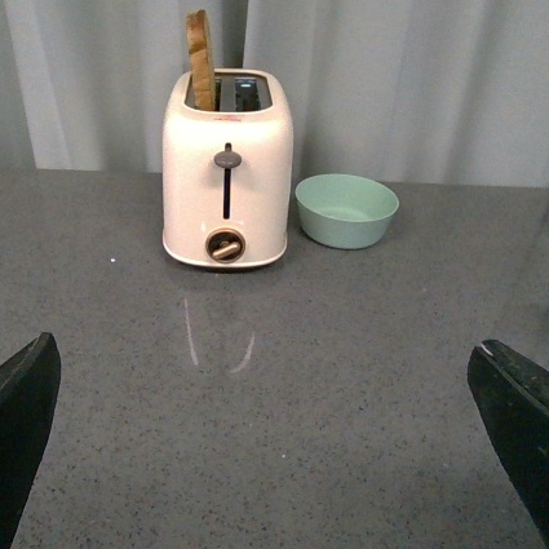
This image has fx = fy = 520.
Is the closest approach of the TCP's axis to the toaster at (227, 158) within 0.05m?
No
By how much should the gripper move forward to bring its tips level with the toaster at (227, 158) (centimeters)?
Roughly 35.5cm
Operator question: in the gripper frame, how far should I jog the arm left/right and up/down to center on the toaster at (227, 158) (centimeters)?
0.4cm to the right; 9.1cm down
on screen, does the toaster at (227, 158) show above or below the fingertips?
Above
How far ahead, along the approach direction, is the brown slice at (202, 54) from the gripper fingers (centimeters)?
Roughly 44.7cm
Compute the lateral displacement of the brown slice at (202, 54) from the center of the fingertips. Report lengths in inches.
0.8in to the left
